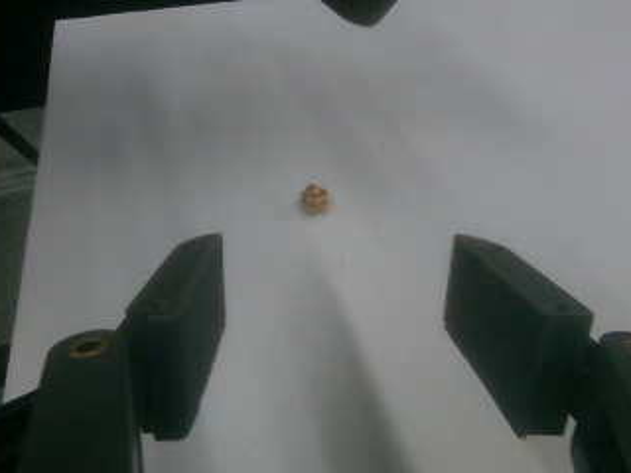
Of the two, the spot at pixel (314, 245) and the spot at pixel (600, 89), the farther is the spot at pixel (600, 89).
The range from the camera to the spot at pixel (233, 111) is 23.8 cm.
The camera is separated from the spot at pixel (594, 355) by 6.7 cm.
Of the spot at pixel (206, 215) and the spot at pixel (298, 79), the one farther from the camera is the spot at pixel (298, 79).
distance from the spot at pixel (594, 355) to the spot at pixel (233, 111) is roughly 21.2 cm
